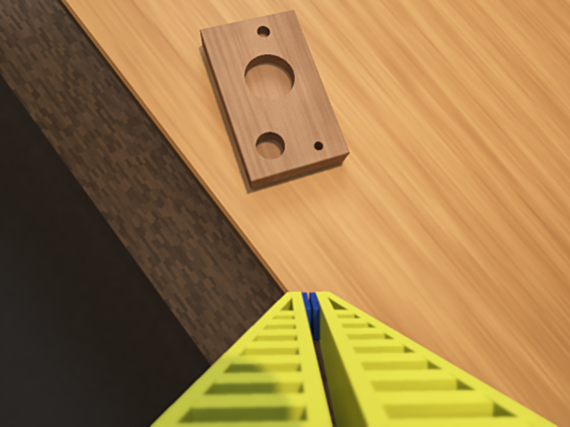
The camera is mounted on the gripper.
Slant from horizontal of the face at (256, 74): 0°
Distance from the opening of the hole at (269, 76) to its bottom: 8 millimeters
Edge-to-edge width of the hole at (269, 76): 28 millimeters
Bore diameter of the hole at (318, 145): 5 millimeters
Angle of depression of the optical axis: 76°
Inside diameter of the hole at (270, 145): 16 millimeters
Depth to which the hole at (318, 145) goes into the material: 10 millimeters
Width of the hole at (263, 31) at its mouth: 8 millimeters
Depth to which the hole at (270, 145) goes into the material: 10 millimeters
